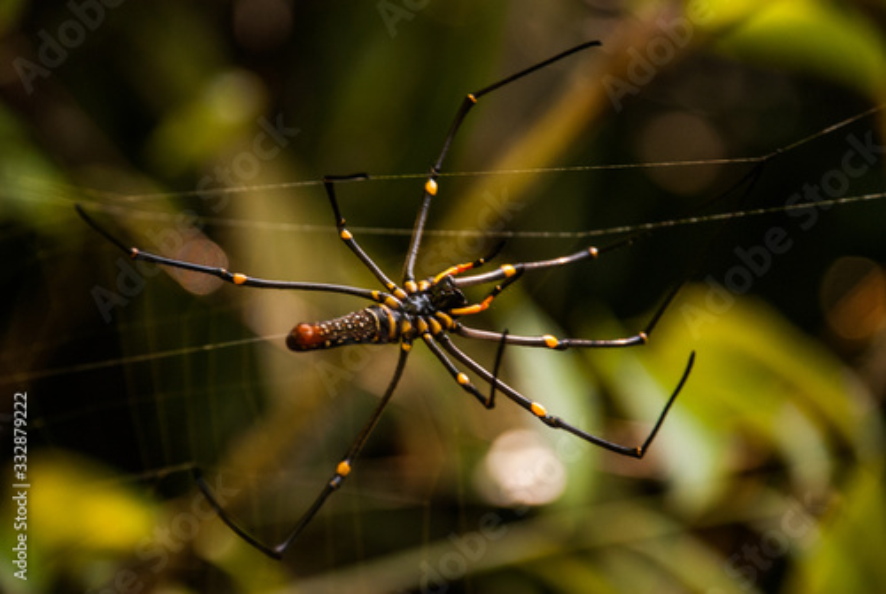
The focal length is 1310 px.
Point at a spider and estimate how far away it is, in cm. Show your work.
Location: (422, 318)
Edge pixels: (93, 227), (672, 291)
Size in the image = √((672 − 93)² + (291 − 227)²) = 583 px
Physical size ≈ 10.8 cm
Depth = focal length × physical size / size in the image = 1310 × 10.8 / 583 = 24.3 cm
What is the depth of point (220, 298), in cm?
30.2
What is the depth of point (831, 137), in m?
0.34
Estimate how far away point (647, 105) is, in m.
0.36
